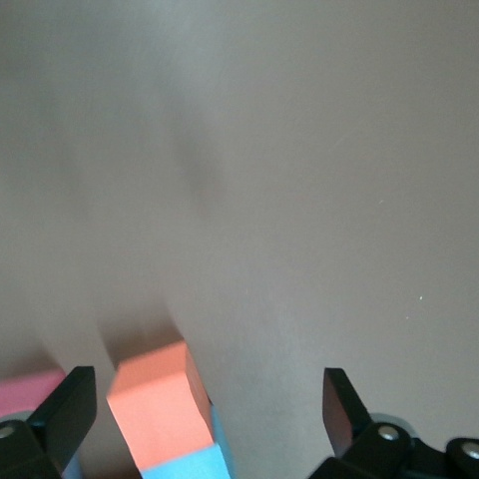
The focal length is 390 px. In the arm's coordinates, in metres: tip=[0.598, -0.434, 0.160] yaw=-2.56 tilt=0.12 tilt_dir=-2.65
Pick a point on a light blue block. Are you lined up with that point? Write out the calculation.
Light blue block: at (212, 463)
Where the gripper would land: (198, 297)
Error right in the image ≈ 0.006 m
Error up in the image ≈ -0.104 m
Image right, in the arm's axes = (cos(yaw), sin(yaw)) = (cos(-2.56), sin(-2.56)) = (-0.836, -0.549)
Image up, in the arm's axes = (-sin(yaw), cos(yaw)) = (0.549, -0.836)
Move = error right × image right + error up × image up = 0.006 × (-0.836, -0.549) + (-0.104) × (0.549, -0.836) = (-0.062, 0.084) m
Target = tip + move = (0.598, -0.434) + (-0.062, 0.084) = (0.536, -0.350) m
Length of the move = √((-0.062)² + 0.084²) = 0.104 m
Lined up (within 0.02 m)? 0.104 ≥ 0.02, so no
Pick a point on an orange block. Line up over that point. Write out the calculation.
Orange block: at (158, 398)
Where the gripper would land: (198, 297)
Error right in the image ≈ -0.030 m
Error up in the image ≈ -0.053 m
Image right, in the arm's axes = (cos(yaw), sin(yaw)) = (cos(-2.56), sin(-2.56)) = (-0.836, -0.549)
Image up, in the arm's axes = (-sin(yaw), cos(yaw)) = (0.549, -0.836)
Move = error right × image right + error up × image up = -0.030 × (-0.836, -0.549) + (-0.053) × (0.549, -0.836) = (-0.004, 0.061) m
Target = tip + move = (0.598, -0.434) + (-0.004, 0.061) = (0.594, -0.373) m
Length of the move = √((-0.004)² + 0.061²) = 0.061 m
Lined up before moving (within 0.02 m)? 0.061 ≥ 0.02, so no
